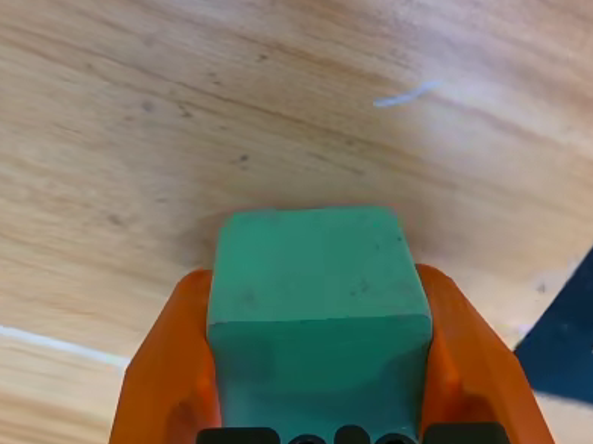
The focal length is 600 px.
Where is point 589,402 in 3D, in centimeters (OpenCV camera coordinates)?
(8.7, 5.4, 17.7)

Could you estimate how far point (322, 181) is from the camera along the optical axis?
0.460 ft

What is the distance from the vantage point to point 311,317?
10.8 cm

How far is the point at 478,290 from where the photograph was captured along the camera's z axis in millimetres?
156

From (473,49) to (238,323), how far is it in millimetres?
74

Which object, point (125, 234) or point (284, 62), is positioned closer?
point (284, 62)

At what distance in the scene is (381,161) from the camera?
0.138 m

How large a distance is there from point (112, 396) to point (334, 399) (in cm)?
8.7

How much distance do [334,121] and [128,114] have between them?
0.149ft

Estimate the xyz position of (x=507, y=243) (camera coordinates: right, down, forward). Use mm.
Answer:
(52, 5, 149)

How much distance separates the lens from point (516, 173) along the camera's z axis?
139 millimetres

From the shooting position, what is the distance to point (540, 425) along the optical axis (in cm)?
9.2

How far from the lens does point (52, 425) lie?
0.181m

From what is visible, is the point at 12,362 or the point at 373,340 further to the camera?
the point at 12,362

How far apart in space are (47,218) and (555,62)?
120 millimetres

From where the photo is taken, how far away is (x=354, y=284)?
0.114 meters

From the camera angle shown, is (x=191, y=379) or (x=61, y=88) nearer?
(x=191, y=379)

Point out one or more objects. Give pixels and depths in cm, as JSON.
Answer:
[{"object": "green cube", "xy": [314, 320], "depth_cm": 10.7}]
